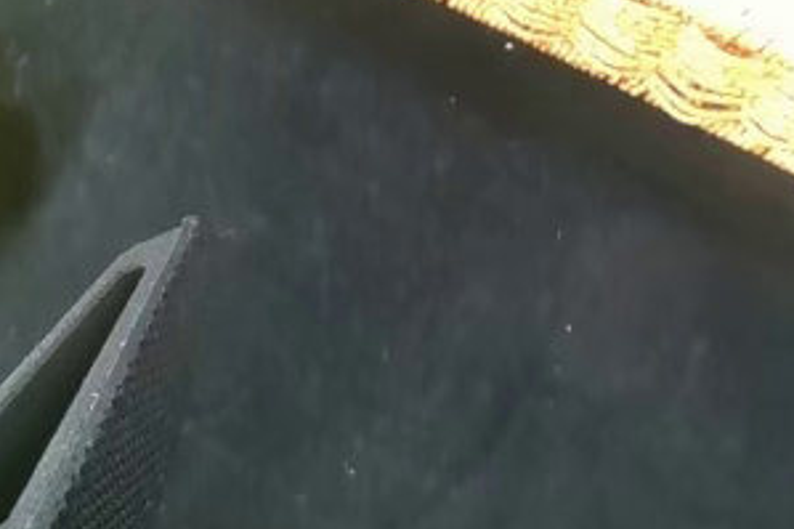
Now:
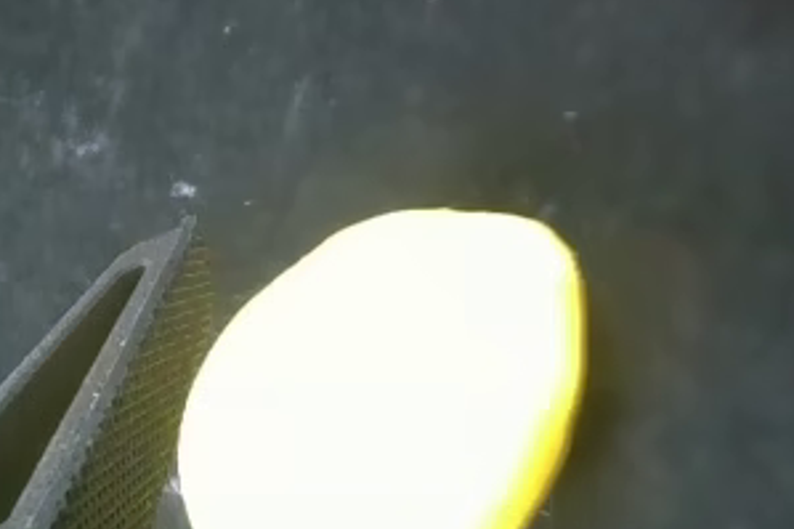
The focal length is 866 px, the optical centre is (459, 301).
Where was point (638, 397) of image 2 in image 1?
[47, 187]
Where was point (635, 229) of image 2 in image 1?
[72, 79]
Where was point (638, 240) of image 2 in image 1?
[72, 86]
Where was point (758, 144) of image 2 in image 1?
[162, 39]
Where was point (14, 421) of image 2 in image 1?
on the gripper
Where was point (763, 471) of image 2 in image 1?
[114, 249]
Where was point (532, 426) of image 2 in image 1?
out of view
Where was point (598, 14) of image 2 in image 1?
out of view
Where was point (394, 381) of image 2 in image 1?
out of view
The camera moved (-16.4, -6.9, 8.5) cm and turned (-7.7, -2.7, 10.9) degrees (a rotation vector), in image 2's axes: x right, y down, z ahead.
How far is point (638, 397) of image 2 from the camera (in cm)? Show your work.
Same point in image 1: (47, 187)
Lens distortion: small
Without the rotation = (47, 187) rotated by (7.7, 2.7, -10.9) degrees = (63, 147)
Disparity in x = 63 - 638 = -575 px
Pixels from centre = 63 - 459 = -396 px
Depth = (focal length * move right - pixels from centre * move ahead) / disparity = (866 * (-16.4) - (-396) * 8.5) / (-575) = (-14202.4 - (-3366)) / (-575) = -10836.4 / (-575) = 18.8 cm
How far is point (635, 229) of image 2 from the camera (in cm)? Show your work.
Same point in image 1: (72, 79)
Lens distortion: small
Without the rotation = (72, 79) rotated by (7.7, 2.7, -10.9) degrees = (60, 33)
Disparity in x = 60 - 635 = -575 px
Pixels from centre = 60 - 459 = -399 px
Depth = (focal length * move right - pixels from centre * move ahead) / disparity = (866 * (-16.4) - (-399) * 8.5) / (-575) = (-14202.4 - (-3391.5)) / (-575) = -10810.9 / (-575) = 18.8 cm
